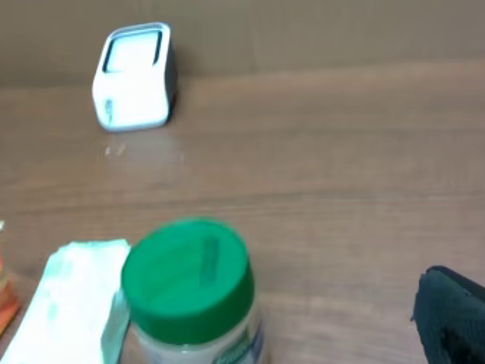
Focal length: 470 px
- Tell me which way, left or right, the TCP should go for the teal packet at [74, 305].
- left
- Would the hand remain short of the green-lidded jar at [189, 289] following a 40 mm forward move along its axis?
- yes
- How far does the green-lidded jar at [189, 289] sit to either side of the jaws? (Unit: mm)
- left: 3 mm
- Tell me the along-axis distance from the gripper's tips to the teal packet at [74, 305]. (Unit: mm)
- approximately 149 mm
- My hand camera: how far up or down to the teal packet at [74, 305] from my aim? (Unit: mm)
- down: 164 mm
